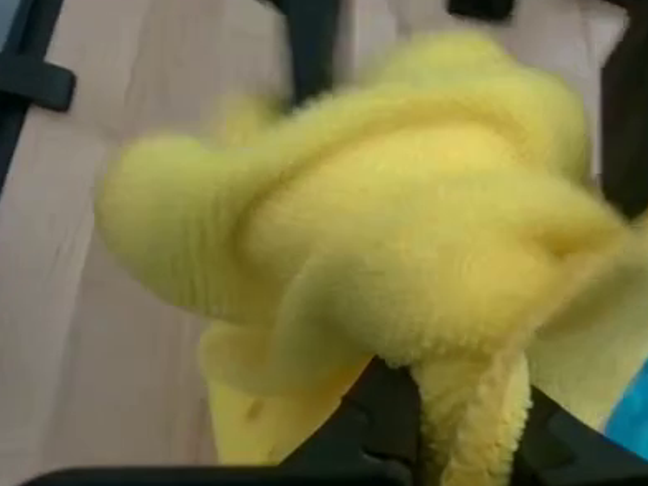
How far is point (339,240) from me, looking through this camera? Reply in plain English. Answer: Relative to the camera, point (339,240) sits at a depth of 9.6 centimeters.
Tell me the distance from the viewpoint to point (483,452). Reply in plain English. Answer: Seen from the camera, point (483,452) lies at a depth of 6.8 centimeters.
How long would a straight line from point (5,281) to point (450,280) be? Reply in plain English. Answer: In the real scene, point (5,281) and point (450,280) are separated by 25.7 centimeters, point to point.
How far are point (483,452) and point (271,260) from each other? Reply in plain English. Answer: The distance separating point (483,452) and point (271,260) is roughly 5.9 centimeters.
